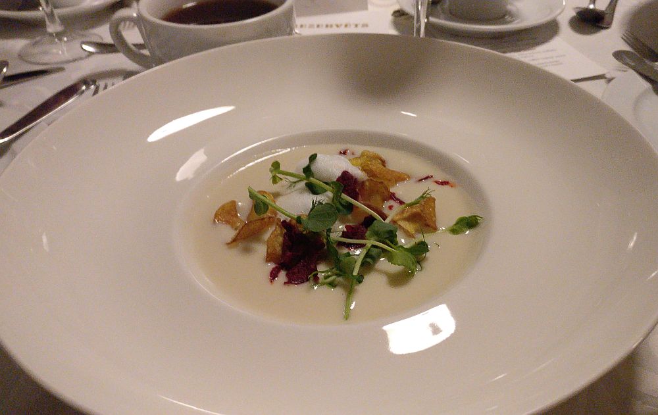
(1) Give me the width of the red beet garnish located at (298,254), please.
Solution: 0.021 m
